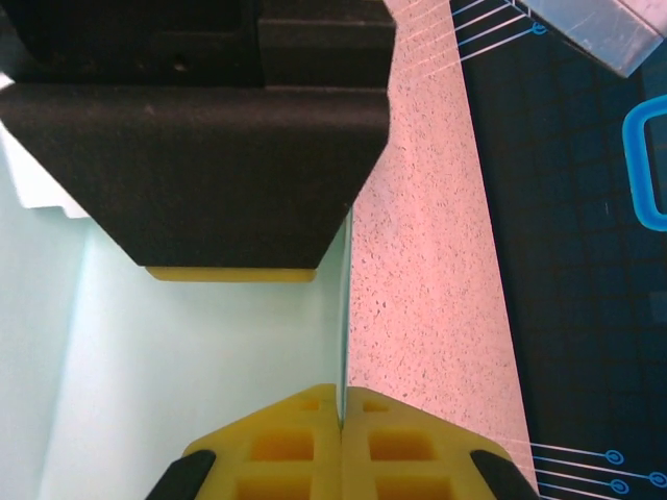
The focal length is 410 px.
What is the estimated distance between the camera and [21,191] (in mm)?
135

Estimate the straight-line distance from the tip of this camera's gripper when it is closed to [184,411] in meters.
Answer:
0.07

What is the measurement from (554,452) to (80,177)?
62.0 centimetres

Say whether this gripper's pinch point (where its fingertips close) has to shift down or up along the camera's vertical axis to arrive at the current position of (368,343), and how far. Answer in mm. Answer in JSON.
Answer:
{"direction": "down", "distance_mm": 27}

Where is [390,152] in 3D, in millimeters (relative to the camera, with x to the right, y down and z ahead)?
(45, -83, 334)

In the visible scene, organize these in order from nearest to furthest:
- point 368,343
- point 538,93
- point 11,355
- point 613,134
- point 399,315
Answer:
point 11,355
point 368,343
point 399,315
point 613,134
point 538,93

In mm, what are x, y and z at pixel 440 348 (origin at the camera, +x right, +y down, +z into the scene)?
(93, 83, 360)

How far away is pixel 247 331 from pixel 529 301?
460mm

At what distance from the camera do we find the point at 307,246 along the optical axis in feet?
0.25

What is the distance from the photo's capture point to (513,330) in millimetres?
524

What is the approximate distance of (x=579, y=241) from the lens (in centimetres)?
46.1

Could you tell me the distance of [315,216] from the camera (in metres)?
0.07

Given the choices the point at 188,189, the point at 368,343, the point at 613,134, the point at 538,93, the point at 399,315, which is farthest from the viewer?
the point at 538,93

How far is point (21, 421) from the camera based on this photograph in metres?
0.13

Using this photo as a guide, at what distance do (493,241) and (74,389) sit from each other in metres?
0.46

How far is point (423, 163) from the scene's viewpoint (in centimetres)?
37.7

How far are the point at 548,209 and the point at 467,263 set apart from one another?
0.14 m

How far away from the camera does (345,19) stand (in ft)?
0.16

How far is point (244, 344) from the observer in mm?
136

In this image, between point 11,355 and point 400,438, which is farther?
point 11,355

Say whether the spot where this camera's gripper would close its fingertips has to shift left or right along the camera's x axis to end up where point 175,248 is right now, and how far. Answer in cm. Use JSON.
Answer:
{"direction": "left", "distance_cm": 3.1}

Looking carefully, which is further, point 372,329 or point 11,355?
point 372,329

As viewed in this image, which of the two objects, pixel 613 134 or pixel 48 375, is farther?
pixel 613 134

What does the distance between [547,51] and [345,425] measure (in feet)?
1.67

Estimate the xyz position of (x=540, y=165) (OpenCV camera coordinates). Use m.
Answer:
(0.239, -0.104, 0.471)

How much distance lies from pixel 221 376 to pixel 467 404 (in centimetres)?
31.8

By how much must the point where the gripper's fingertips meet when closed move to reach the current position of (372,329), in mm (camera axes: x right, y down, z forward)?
(25, 18, 194)
